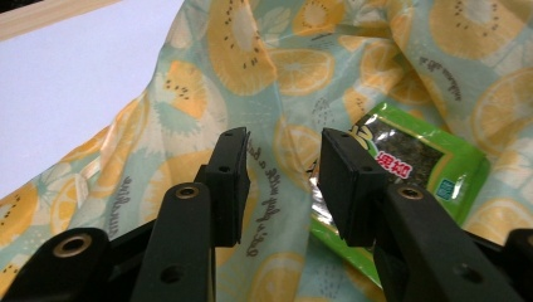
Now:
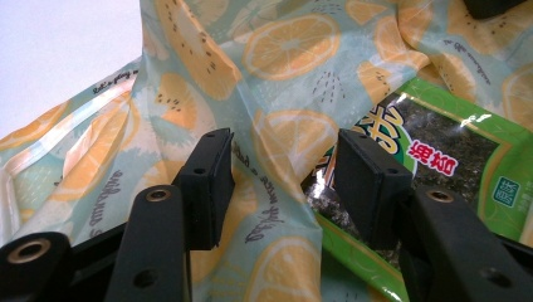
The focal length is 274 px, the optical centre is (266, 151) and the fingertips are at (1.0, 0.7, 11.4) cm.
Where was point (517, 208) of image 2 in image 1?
[451, 201]
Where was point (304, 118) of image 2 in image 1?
[303, 135]
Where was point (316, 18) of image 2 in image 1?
[312, 51]
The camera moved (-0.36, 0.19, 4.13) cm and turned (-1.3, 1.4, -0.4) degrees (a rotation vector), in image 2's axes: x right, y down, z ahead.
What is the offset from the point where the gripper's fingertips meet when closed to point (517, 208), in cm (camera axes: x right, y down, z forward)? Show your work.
In image 1: (451, 201)
Lens distortion: small
Without the rotation = (451, 201) rotated by (1.3, -1.4, 0.4) degrees = (440, 195)
Shift in x = 440 - 517 = -77 px
Pixels from centre = 440 - 266 = 174 px
Depth = (focal length × move right - pixels from centre × move ahead) / shift = (274 × (-0.36) - 174 × 4.13) / (-77) = (-98.64 - 718.62) / (-77) = -817.26 / (-77) = 10.6 cm
Right of the camera = (x - centre x) × depth / focal length = (517 - 266) × 10.6 / 274 = 9.7 cm
Down from the camera = (y - centre y) × depth / focal length = (208 - 151) × 10.6 / 274 = 2.2 cm
From the fingertips = (right, down, depth) - fingertips = (9.7, 2.2, 10.6) - (1.0, 0.7, 11.4) = (8.7, 1.5, -0.8) cm
Would the fingertips close on that exact spot? no
